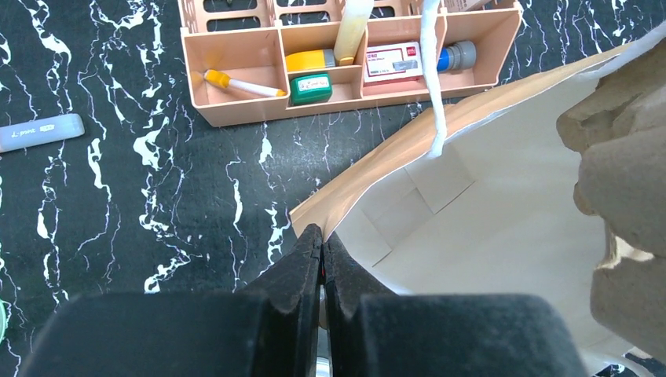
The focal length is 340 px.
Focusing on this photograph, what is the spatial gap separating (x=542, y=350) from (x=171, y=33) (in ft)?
1.41

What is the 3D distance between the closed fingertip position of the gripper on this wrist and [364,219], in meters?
0.23

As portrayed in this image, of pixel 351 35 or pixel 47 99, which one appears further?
pixel 47 99

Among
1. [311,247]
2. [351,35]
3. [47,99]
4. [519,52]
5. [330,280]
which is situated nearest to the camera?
[330,280]

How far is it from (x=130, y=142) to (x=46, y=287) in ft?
0.57

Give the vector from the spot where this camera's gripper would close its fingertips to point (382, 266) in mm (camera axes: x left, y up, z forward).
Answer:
(-63, -64, 221)

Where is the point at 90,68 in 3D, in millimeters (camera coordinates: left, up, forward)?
(249, 130, 354)

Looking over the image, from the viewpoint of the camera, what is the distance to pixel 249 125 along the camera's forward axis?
38.1 cm

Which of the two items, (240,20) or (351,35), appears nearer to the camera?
(351,35)

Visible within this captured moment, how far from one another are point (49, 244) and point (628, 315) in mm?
452

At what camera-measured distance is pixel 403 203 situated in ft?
1.25

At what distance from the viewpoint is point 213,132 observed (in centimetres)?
37.5

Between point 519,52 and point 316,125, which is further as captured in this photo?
point 519,52

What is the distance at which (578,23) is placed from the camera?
17.71 inches

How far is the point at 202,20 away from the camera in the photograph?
36.8cm

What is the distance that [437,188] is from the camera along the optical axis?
14.58 inches

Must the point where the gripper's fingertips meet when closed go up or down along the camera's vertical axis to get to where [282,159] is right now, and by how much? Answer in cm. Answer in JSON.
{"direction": "up", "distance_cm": 5.5}

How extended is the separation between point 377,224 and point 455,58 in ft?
0.69

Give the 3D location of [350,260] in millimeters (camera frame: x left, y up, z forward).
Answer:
(-7, -21, 103)

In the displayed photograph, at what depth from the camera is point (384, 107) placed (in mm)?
406

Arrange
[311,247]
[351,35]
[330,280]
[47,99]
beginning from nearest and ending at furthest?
[330,280] < [311,247] < [351,35] < [47,99]

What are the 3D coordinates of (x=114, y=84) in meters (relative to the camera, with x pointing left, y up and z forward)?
(0.226, 0.114, 0.358)

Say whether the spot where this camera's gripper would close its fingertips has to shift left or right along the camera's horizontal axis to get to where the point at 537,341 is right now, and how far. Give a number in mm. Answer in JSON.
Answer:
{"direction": "right", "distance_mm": 21}

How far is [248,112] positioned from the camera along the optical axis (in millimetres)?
333

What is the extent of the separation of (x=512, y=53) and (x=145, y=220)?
0.49 m

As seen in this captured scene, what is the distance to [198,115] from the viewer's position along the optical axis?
1.220 feet

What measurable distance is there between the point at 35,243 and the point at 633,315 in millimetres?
462
